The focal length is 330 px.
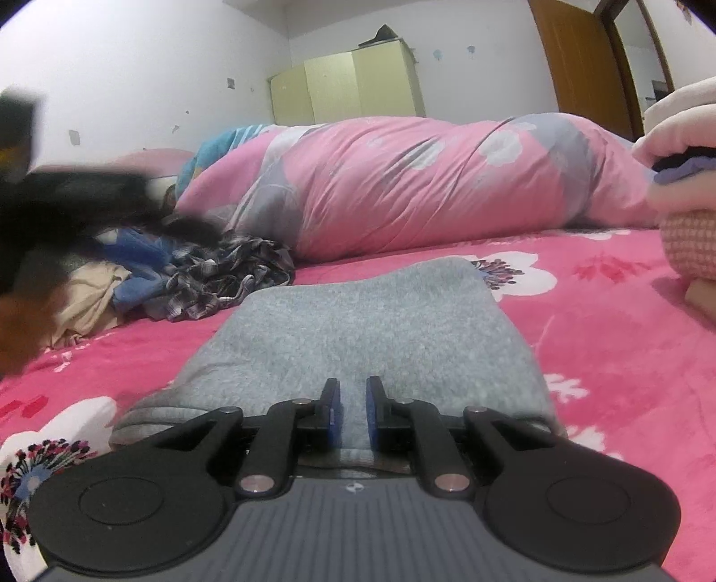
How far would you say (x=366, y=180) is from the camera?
0.584 m

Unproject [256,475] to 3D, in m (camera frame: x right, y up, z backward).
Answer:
(-0.020, -0.033, -0.059)

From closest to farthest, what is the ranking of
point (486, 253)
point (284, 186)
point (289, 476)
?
1. point (289, 476)
2. point (486, 253)
3. point (284, 186)

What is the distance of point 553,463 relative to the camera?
60mm

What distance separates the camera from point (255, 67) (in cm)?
193.0

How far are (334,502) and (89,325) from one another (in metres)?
0.648

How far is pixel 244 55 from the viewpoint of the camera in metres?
1.807

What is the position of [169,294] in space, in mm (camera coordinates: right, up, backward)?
(-342, 29, -552)

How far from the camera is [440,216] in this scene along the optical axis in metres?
0.583

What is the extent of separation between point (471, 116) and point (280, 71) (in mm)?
1561

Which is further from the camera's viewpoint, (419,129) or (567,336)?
(419,129)

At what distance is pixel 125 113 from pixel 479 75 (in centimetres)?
227.0

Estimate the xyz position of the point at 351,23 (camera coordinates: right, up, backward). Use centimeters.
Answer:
(-3.3, 233.9, -199.9)

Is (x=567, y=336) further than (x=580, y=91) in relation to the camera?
No

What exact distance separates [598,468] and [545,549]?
29 millimetres

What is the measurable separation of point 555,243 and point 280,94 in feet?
7.601

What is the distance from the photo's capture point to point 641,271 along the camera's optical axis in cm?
34.2

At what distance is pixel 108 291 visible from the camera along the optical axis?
528 mm

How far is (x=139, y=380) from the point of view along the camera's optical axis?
0.294 m

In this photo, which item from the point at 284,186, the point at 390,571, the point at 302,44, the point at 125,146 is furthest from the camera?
the point at 302,44

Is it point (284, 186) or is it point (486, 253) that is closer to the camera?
point (486, 253)

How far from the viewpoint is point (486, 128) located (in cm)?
60.2

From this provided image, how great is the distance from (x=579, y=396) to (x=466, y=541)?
171 mm
